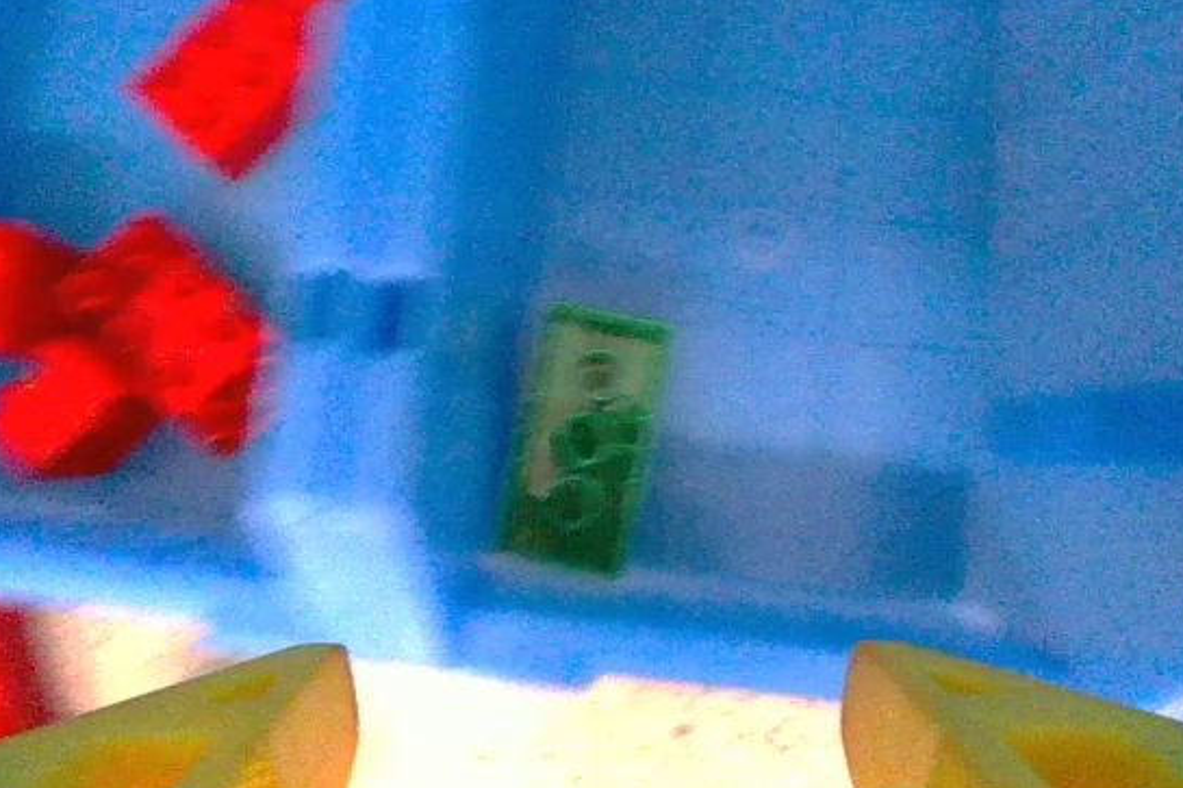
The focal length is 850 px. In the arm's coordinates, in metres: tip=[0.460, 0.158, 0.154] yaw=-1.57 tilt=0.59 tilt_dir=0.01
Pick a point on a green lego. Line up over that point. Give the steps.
Green lego: at (584, 439)
Where the gripper would land: (601, 585)
Offset right in the image ≈ -0.003 m
Offset up in the image ≈ 0.033 m
Image right, in the arm's axes = (cos(yaw), sin(yaw)) = (cos(-1.57), sin(-1.57)) = (0.001, -1.000)
Image up, in the arm's axes = (-sin(yaw), cos(yaw)) = (1.000, 0.001)
Move = offset right × image right + offset up × image up = -0.003 × (0.001, -1.000) + 0.033 × (1.000, 0.001) = (0.033, 0.003) m
Target = tip + move = (0.460, 0.158) + (0.033, 0.003) = (0.493, 0.161) m
Distance to move = √(0.033² + 0.003²) = 0.033 m
Lined up to begin with (within 0.02 m)? 0.033 ≥ 0.02, so no
